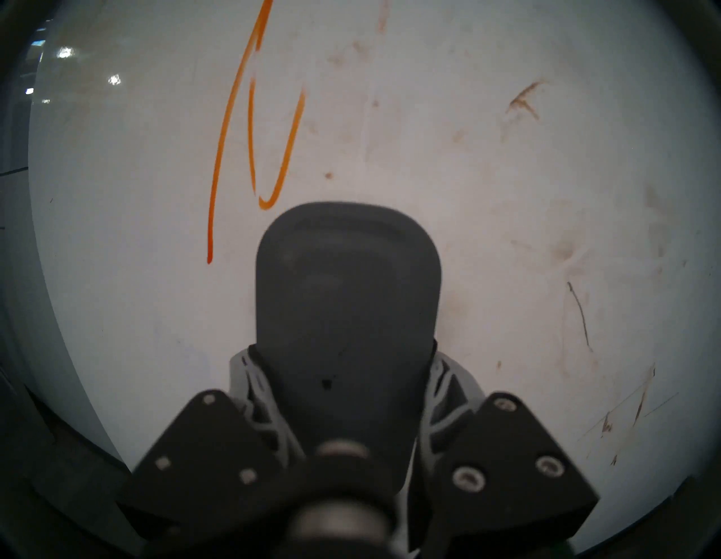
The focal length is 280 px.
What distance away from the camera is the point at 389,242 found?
0.280 ft

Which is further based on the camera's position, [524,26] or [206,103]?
[206,103]

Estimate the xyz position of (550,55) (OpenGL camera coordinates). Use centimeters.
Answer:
(6.3, 7.1, -7.0)

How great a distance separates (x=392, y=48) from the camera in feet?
0.257

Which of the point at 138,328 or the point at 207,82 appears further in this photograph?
the point at 138,328

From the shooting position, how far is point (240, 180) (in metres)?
0.101

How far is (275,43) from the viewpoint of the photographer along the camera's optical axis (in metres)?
0.082

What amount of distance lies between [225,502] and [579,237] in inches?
5.04

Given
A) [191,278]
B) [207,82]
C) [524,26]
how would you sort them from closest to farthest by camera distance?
[524,26] < [207,82] < [191,278]

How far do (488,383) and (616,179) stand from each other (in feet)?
0.313

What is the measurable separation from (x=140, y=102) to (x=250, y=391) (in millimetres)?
123

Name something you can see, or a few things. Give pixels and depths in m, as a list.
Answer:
- eraser (347, 297): 0.087 m

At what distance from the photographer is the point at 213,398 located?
7.4 centimetres

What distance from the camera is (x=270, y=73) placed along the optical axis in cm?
8.6

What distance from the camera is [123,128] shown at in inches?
3.92

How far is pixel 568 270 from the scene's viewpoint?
94mm

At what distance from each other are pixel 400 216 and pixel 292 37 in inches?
2.78

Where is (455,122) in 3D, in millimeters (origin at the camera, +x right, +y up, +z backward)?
(32, 49, -84)
